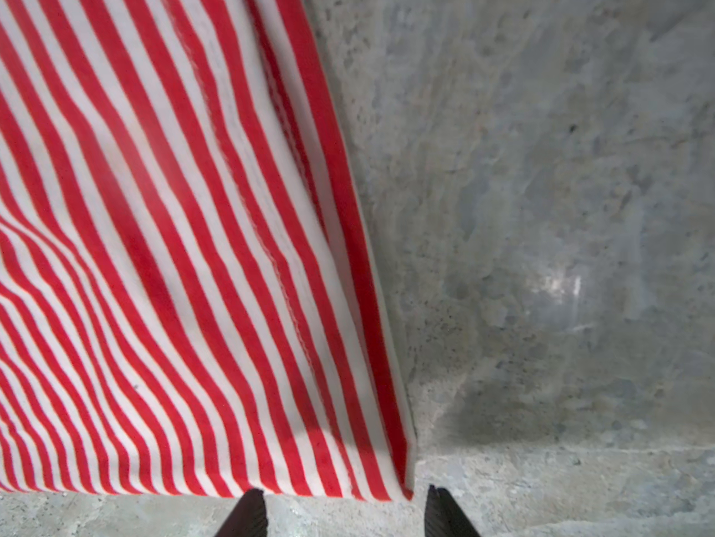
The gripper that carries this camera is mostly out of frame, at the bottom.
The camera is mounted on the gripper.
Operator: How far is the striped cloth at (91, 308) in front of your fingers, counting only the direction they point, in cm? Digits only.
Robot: 3.7
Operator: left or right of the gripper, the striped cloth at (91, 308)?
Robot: left
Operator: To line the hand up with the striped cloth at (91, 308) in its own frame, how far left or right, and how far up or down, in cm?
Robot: 7.5 to the left / 3.5 up
